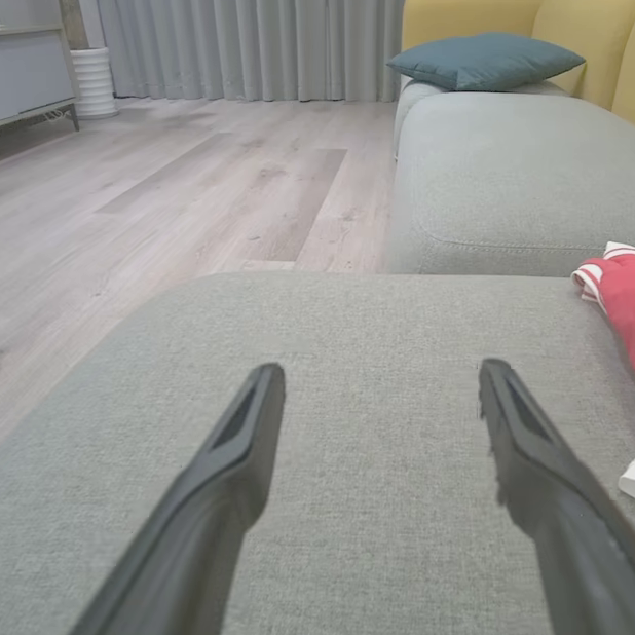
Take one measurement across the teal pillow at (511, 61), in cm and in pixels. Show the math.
Physical size ~ 63.6 cm
Endpoints: (389, 61), (584, 61)
Size in pixels = 584 - 389 = 195 px
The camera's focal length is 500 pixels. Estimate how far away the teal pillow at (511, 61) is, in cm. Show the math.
Depth = focal length * physical size / size in pixels = 500 * 63.6 / 195 = 163.1 cm
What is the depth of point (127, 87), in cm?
349.8
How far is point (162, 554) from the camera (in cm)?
6.4
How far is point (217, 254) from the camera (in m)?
1.335
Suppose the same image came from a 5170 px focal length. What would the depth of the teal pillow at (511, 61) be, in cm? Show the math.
Depth = focal length * physical size / size in pixels = 5170 * 63.6 / 195 = 1686.2 cm
